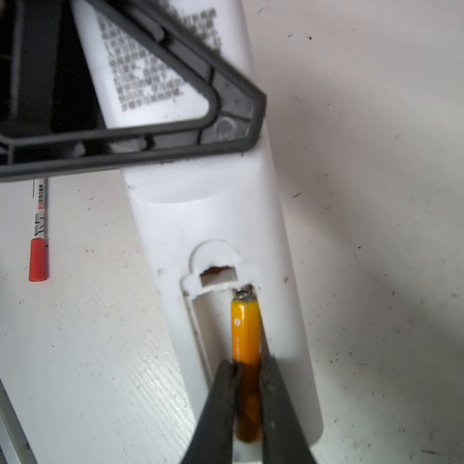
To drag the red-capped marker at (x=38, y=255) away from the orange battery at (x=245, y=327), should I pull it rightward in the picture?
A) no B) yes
A
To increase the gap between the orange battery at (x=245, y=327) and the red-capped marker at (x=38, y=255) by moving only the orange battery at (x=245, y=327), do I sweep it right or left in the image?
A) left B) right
B
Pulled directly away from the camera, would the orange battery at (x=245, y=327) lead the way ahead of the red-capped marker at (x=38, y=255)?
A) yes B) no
B
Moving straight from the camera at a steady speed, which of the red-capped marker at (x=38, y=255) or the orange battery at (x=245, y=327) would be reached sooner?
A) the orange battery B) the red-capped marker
A
